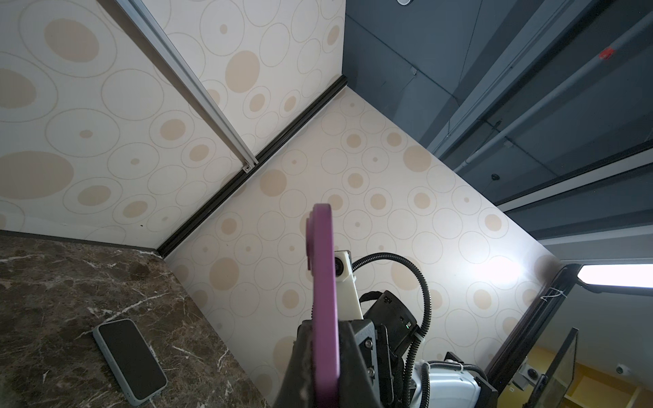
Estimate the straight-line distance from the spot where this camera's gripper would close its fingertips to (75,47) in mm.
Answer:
532

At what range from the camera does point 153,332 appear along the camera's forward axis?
19.82 inches

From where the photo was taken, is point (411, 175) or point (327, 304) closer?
point (327, 304)

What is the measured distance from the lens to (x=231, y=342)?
742 mm

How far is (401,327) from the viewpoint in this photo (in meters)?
0.300

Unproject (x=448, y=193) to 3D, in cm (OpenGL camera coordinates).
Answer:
(44.9, 3.6, -82.2)

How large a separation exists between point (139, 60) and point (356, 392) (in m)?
0.576

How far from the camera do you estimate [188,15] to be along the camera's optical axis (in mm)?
419

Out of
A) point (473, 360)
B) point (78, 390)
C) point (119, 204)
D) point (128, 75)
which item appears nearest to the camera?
point (78, 390)

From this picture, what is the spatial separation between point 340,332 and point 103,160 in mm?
637

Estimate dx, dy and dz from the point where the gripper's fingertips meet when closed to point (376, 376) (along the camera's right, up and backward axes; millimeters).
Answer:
(49, -97, -116)

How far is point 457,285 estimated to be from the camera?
75.4 centimetres

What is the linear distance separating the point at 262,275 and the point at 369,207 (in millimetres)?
438

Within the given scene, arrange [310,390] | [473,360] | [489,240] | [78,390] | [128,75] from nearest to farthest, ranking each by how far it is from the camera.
[310,390]
[78,390]
[128,75]
[473,360]
[489,240]

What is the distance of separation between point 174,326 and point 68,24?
57.4 centimetres

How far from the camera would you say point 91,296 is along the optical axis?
450mm

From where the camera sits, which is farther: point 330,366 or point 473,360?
point 473,360

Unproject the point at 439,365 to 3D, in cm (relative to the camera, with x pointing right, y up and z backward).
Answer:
(20.4, -26.5, -40.3)

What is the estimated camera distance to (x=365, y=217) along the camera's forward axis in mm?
813

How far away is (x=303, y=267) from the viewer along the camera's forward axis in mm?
787

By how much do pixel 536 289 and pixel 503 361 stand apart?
246 millimetres

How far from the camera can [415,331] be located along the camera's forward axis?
305 millimetres

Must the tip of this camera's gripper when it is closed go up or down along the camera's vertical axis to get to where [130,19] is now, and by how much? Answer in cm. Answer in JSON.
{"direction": "up", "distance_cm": 31.8}

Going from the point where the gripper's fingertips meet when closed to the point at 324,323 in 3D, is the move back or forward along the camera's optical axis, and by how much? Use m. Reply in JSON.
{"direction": "back", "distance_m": 0.022}

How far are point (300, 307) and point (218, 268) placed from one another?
31.6cm

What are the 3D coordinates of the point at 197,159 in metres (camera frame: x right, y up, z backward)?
(-0.370, 0.121, -0.669)
